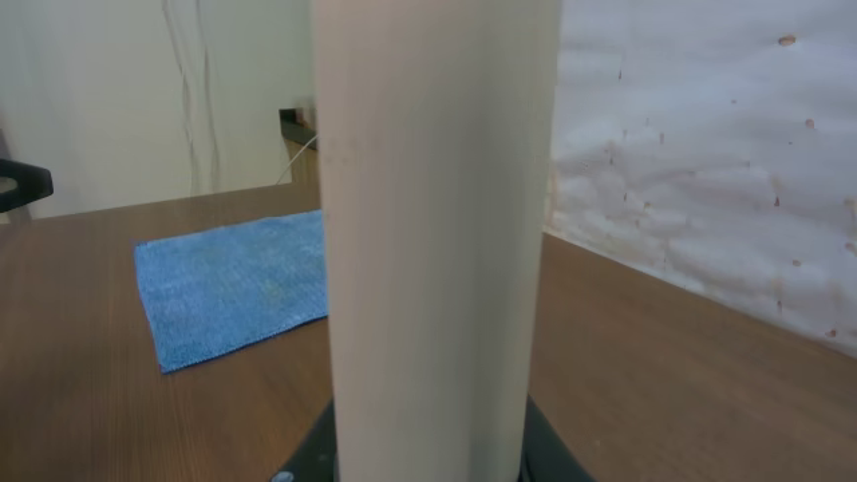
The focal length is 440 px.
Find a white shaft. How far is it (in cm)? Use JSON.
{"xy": [435, 67], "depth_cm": 4.4}
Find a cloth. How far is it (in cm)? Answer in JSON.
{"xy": [233, 279], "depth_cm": 49.1}
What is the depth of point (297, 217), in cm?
68.1
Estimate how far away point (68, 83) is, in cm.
133.5
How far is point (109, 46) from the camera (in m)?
1.362
